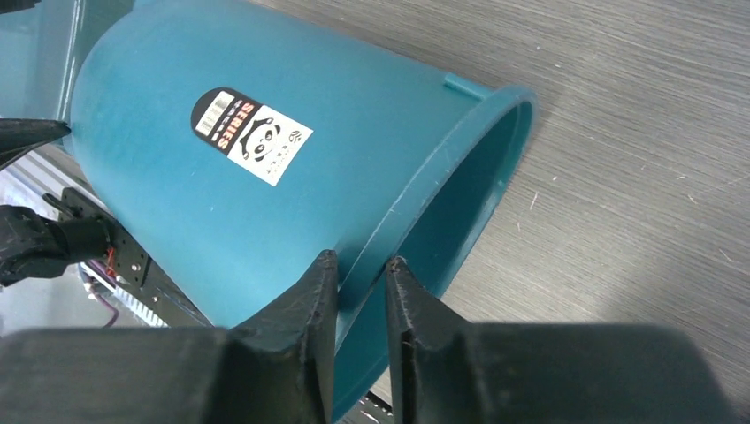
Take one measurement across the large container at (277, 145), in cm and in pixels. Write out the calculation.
Physical span ≈ 15.7 cm
Edge pixels: (179, 286), (365, 43)
Span in the image = √((365 − 179)² + (286 − 43)²) = 306 px
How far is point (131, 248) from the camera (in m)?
0.541
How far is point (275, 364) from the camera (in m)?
0.052
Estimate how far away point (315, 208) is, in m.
0.150
